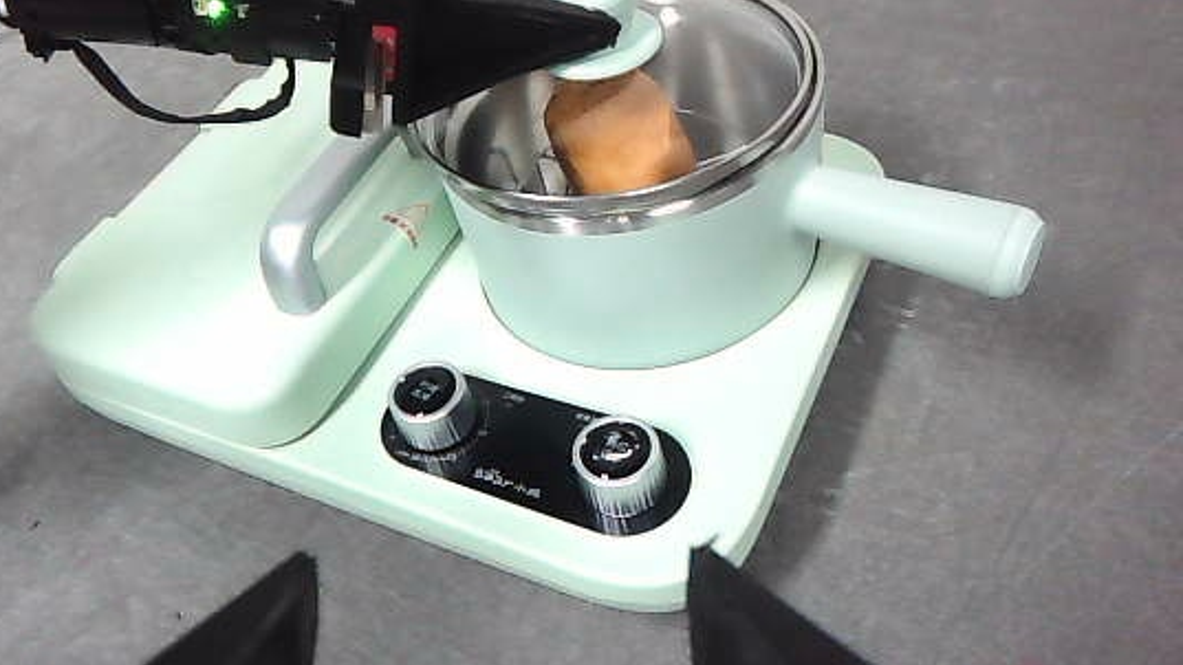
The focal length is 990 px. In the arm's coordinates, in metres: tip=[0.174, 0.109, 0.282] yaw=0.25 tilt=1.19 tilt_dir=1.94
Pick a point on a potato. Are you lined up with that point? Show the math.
Potato: pixel (620, 131)
Spot straight below the gripper: below the picture
Offset right in the picture ≈ 0.017 m
Offset up in the picture ≈ 0.265 m
Picture right, in the arm's axes = (cos(yaw), sin(yaw)) = (cos(0.25), sin(0.25)) = (0.969, 0.247)
Picture up, in the arm's axes = (-sin(yaw), cos(yaw)) = (-0.247, 0.969)
Move = offset right * picture right + offset up * picture up = 0.017 * (0.969, 0.247) + 0.265 * (-0.247, 0.969) = (-0.049, 0.261) m
New position = tip + move = (0.174, 0.109) + (-0.049, 0.261) = (0.125, 0.370) m
Length of the move = sqrt((-0.049)^2 + 0.261^2) = 0.266 m
Lined up (within 0.02 m)? 0.266 >= 0.02, so no
